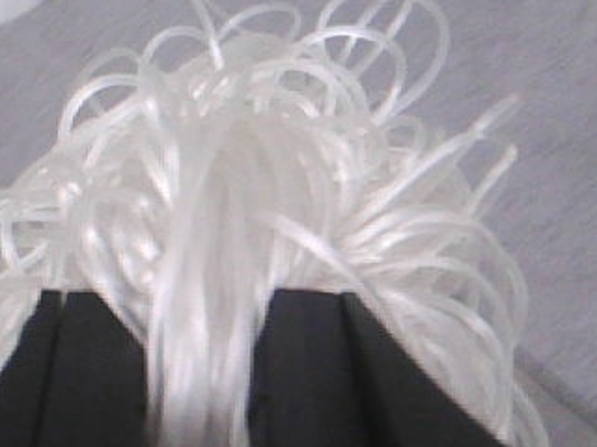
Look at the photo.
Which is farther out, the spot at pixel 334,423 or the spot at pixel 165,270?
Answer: the spot at pixel 165,270
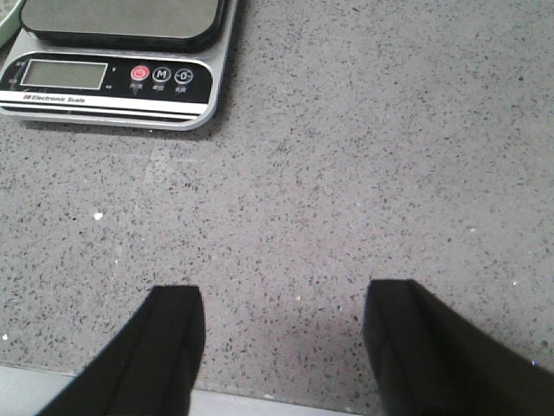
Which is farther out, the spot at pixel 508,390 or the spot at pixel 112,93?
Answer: the spot at pixel 112,93
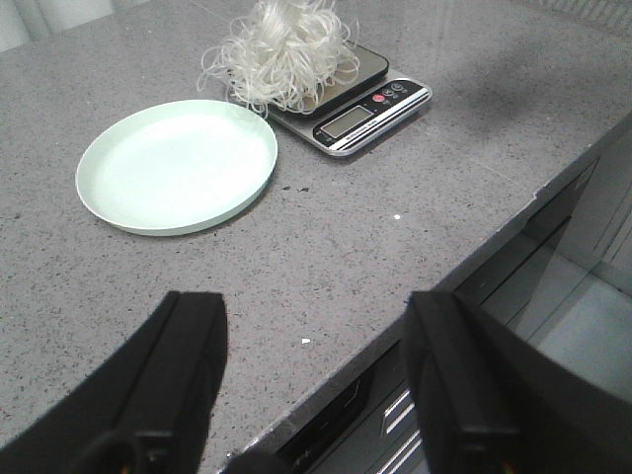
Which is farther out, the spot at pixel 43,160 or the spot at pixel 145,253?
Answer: the spot at pixel 43,160
